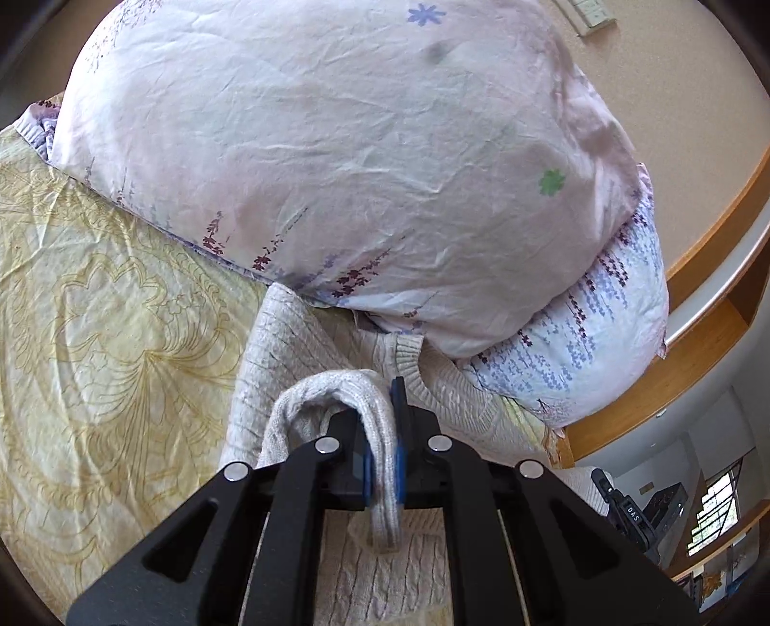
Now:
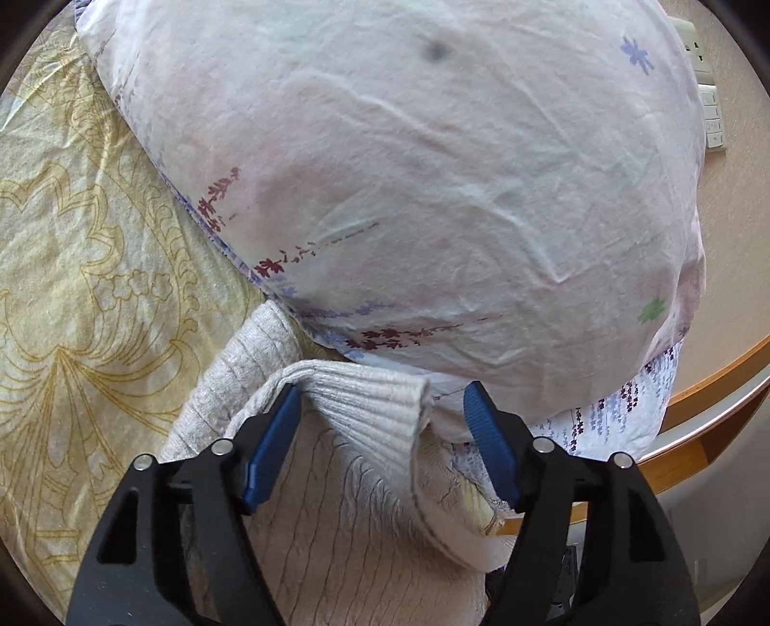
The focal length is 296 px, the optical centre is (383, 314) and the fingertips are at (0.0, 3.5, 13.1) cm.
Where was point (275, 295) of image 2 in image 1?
[273, 282]
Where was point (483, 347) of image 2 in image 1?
[418, 257]
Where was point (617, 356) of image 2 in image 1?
[550, 229]
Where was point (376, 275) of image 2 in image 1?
[322, 237]
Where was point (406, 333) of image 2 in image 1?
[363, 269]
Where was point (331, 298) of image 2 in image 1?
[305, 263]
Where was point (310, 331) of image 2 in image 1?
[308, 299]
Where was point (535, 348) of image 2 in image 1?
[457, 244]
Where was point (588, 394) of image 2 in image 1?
[554, 273]
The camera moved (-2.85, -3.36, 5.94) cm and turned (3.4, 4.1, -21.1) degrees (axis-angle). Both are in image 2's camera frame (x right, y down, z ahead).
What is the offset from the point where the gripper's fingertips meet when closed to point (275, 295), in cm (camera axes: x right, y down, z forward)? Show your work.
In image 1: (273, 282)
Lens distortion: too large to triangulate
Depth by eye ≈ 14.4 cm
Right of the camera ≈ -5.5 cm
Down from the camera ≈ -1.0 cm
From the fingertips = (right, down, depth) − fingertips = (-5.5, -1.0, 14.4) − (0.0, 3.5, 13.1) = (-5.5, -4.5, 1.3) cm
Between the fingers? no
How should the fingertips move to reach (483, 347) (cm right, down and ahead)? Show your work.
In image 1: (418, 257)
Lens distortion: small
With the camera's turn undone = (418, 257) rotated by (-3.4, -4.1, 21.1) degrees = (412, 287)
Parallax in x = 412 − 483 = -71 px
Pixels from centre = 412 − 383 = 29 px
Depth = (focal length × move right − pixels from centre × move ahead) ÷ parallax = (296 × (-2.85) − 29 × 5.94) ÷ (-71) = (-843.6 − 172.26) ÷ (-71) = -1015.86 ÷ (-71) = 14.3 cm
Right of the camera ≈ 5.1 cm
Down from the camera ≈ 1.7 cm
From the fingertips = (right, down, depth) − fingertips = (5.1, 1.7, 14.3) − (0.0, 3.5, 13.1) = (5.1, -1.8, 1.2) cm
Between the fingers? no
